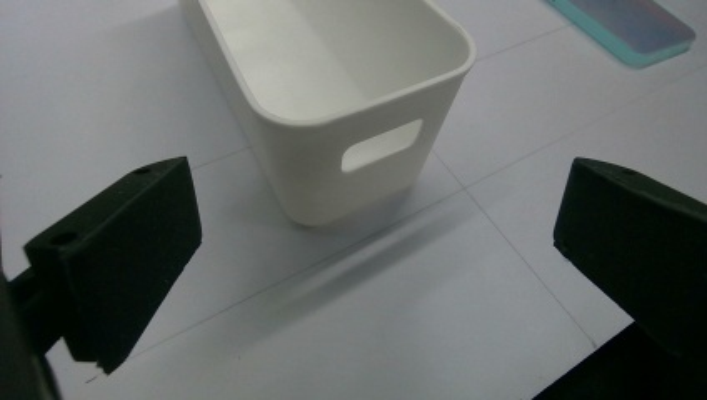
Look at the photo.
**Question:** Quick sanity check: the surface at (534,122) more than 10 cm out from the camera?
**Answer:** yes

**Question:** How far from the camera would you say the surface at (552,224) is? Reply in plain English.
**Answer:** Looks like 21.6 cm.

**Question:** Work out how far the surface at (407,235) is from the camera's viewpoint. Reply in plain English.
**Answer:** 20.8 cm, roughly.

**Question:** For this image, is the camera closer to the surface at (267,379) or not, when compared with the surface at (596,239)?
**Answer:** no

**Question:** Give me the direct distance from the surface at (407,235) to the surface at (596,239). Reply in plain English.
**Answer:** My estimate is 13.5 cm.

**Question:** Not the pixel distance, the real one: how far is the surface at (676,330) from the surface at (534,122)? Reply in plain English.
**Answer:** Looks like 22.4 cm.

